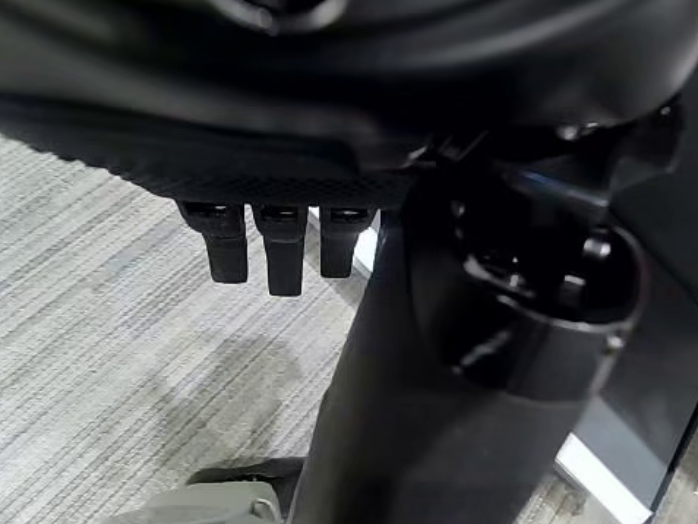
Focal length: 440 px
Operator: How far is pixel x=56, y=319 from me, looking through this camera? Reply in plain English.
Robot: From where the picture was taken, pixel x=56, y=319 is about 0.508m away.
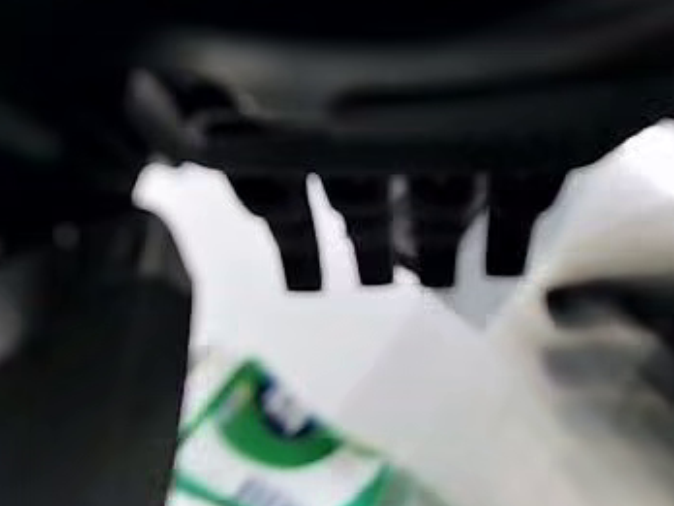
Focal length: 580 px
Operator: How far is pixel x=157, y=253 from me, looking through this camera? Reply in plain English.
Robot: From where the picture was taken, pixel x=157, y=253 is about 0.062m away.
